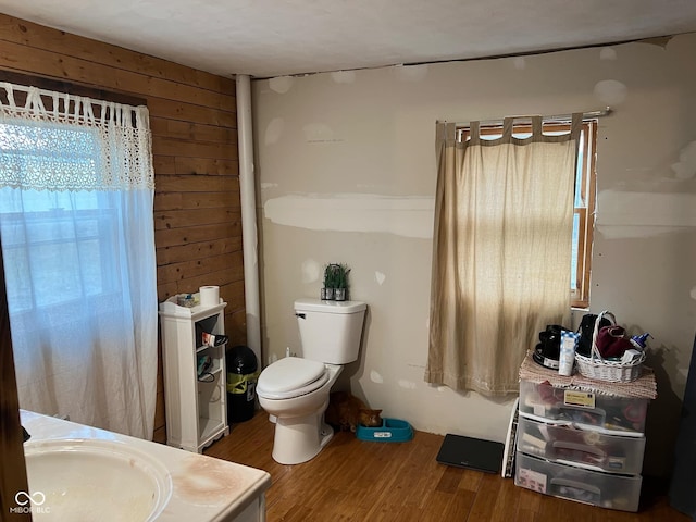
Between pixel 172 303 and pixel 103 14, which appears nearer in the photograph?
pixel 103 14

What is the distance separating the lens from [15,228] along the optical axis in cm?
217

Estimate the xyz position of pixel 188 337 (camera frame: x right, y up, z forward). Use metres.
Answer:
(-0.88, -0.42, 2.90)

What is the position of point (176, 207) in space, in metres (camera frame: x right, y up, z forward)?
(-0.99, 0.31, 3.04)

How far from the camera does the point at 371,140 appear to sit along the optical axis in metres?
3.25

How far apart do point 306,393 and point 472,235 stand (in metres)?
1.28

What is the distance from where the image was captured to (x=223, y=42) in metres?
2.63

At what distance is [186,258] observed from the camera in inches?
124

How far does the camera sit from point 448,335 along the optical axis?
3.12 m

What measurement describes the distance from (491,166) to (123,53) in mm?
2013

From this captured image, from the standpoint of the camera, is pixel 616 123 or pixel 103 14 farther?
pixel 616 123

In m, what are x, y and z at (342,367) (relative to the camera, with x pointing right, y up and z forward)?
(-0.04, -0.66, 3.29)

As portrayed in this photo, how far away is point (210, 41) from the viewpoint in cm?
261

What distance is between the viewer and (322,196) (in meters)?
3.43

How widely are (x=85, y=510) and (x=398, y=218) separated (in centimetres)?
224

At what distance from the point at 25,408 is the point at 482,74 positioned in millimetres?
2792

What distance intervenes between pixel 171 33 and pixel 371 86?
1228mm

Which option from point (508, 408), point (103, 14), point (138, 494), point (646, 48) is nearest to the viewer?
point (138, 494)

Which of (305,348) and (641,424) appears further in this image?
(305,348)

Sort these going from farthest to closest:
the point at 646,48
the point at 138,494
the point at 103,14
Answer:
the point at 646,48 → the point at 103,14 → the point at 138,494

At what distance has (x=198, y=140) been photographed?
3197 mm

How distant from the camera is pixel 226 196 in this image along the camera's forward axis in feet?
11.4

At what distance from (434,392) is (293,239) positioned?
135 cm
